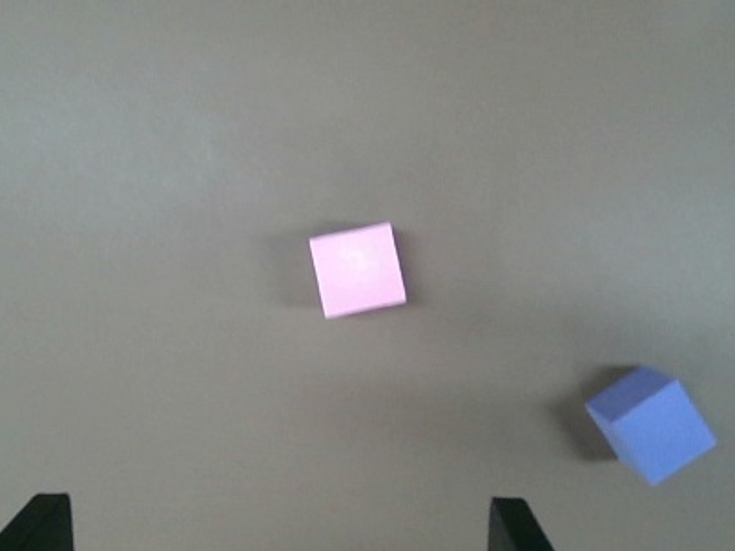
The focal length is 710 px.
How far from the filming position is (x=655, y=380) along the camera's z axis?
1.890ft

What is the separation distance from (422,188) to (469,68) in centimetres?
10.8

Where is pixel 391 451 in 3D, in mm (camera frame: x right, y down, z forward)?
(20, 151, 609)

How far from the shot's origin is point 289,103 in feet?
1.92

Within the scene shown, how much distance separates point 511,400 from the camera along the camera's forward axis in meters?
0.61

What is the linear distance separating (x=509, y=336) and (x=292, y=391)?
190 mm

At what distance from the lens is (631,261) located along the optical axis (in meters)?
0.61

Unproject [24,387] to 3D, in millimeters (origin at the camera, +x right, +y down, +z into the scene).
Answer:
(-293, 96, 586)

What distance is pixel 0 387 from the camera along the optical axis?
1.920 feet

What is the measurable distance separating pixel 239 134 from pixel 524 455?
1.198 ft

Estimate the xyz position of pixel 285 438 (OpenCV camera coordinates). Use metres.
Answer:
(-0.071, 0.140, 0.603)

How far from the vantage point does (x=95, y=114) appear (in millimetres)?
576

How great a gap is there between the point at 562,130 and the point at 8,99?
465 millimetres

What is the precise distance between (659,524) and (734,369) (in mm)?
149

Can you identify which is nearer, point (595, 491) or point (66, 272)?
point (66, 272)

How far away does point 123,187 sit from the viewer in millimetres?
581

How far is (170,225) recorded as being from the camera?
1.921 ft

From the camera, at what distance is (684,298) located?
2.023ft

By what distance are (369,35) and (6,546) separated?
530 millimetres
